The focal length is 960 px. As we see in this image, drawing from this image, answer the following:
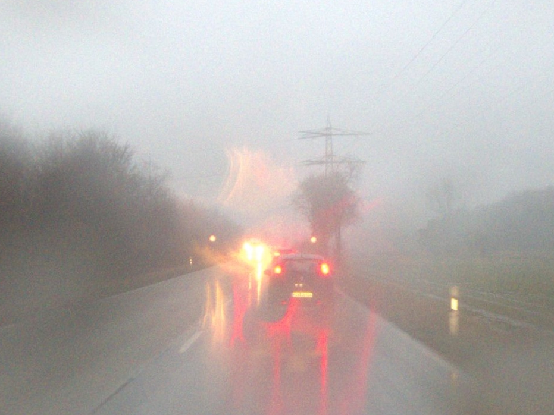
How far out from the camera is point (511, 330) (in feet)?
52.2

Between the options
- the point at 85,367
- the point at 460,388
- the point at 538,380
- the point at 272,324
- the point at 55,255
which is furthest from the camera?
the point at 55,255

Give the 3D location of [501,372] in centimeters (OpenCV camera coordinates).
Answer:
(290, 204, 1227)

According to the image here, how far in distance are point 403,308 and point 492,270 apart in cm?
176

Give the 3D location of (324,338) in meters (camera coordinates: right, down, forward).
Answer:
(1.12, 2.95, 22.52)

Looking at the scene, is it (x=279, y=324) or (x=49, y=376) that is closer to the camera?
(x=49, y=376)

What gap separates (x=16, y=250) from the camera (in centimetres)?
3363

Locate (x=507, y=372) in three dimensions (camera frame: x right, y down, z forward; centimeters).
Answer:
(296, 201, 1215)

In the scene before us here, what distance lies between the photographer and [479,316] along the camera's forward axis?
17.2 m

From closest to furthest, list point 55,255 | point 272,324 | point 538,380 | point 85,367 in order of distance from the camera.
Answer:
point 538,380
point 85,367
point 272,324
point 55,255

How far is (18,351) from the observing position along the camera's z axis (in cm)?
1465

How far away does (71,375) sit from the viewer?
1220cm

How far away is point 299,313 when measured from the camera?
22500 mm

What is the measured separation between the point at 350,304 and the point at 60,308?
754cm

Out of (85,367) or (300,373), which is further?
(300,373)

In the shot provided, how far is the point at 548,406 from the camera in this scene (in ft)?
31.6

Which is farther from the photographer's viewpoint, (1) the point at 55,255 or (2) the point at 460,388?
(1) the point at 55,255

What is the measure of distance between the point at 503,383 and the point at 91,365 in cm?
544

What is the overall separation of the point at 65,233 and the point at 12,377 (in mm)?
32697

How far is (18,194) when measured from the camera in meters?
36.3

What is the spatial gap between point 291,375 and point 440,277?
20.7 ft

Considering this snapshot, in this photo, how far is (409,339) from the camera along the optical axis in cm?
1726

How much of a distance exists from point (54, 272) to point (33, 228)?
196 inches
